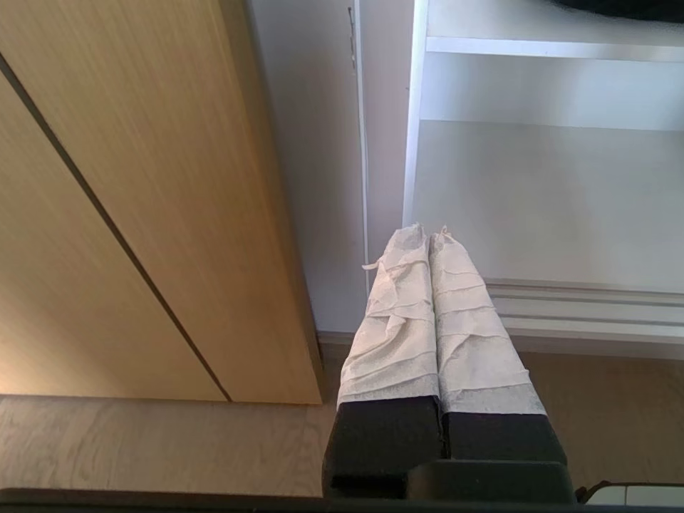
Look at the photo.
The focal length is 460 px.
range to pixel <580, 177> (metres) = 0.99
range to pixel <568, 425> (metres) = 0.74
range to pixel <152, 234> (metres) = 0.44
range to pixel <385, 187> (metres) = 0.54
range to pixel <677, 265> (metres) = 0.84
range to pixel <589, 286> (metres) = 0.82
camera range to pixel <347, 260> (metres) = 0.63
